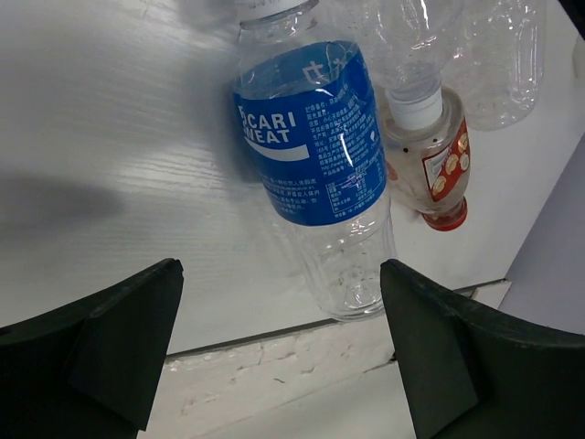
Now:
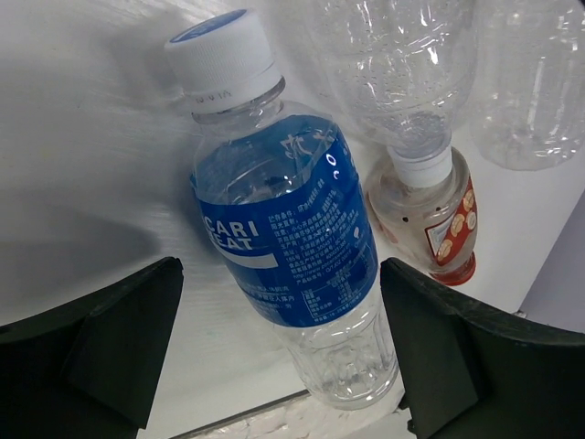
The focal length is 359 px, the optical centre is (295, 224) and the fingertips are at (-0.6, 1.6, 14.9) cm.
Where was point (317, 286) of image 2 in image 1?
[339, 180]
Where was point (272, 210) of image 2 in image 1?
[309, 101]
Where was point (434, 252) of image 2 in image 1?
[430, 185]
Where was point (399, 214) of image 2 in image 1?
[401, 145]
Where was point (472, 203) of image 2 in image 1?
[465, 146]
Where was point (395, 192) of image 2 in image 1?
[396, 129]
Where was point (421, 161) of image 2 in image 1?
[415, 102]
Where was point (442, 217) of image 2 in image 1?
[438, 148]
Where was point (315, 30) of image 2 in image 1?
out of view
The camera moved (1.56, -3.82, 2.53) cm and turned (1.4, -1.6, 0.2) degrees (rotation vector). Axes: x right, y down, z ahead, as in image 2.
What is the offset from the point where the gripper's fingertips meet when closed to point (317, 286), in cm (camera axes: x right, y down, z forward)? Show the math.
In image 1: (339, 180)
Lens distortion: small
Corrected for the turn = (339, 180) rotated by (-1.4, 1.6, -0.2) degrees = (349, 189)
Shift in y = 189 - 286 = -97 px
Pixels from centre = 189 - 224 = -35 px
Depth = (focal length * move down - pixels from centre * move ahead) / shift = (359 * (-3.82) - (-35) * 2.53) / (-97) = (-1371.38 - (-88.55)) / (-97) = -1282.83 / (-97) = 13.2 cm
Right of the camera = (x - centre x) * depth / focal length = (317 - 295) * 13.2 / 359 = 0.8 cm
Down from the camera = (y - centre y) * depth / focal length = (286 - 224) * 13.2 / 359 = 2.3 cm
From the fingertips = (right, down, depth) - fingertips = (0.8, 2.3, 13.2) - (-0.6, 1.6, 14.9) = (1.4, 0.7, -1.7) cm
Would closing now pinch that exact spot? yes
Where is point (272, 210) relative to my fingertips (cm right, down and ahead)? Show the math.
In image 1: (309, 101)
Lens distortion: small
Corrected for the turn = (309, 101) rotated by (-1.4, 1.6, -0.2) degrees = (318, 110)
Shift in y = 110 - 210 = -100 px
Pixels from centre = 110 - 224 = -114 px
Depth = (focal length * move down - pixels from centre * move ahead) / shift = (359 * (-3.82) - (-114) * 2.53) / (-100) = (-1371.38 - (-288.42)) / (-100) = -1082.96 / (-100) = 10.8 cm
Right of the camera = (x - centre x) * depth / focal length = (272 - 295) * 10.8 / 359 = -0.7 cm
Down from the camera = (y - centre y) * depth / focal length = (210 - 224) * 10.8 / 359 = -0.4 cm
From the fingertips = (right, down, depth) - fingertips = (-0.7, -0.4, 10.8) - (-0.6, 1.6, 14.9) = (-0.1, -2.0, -4.1) cm
Would closing now pinch that exact spot? no
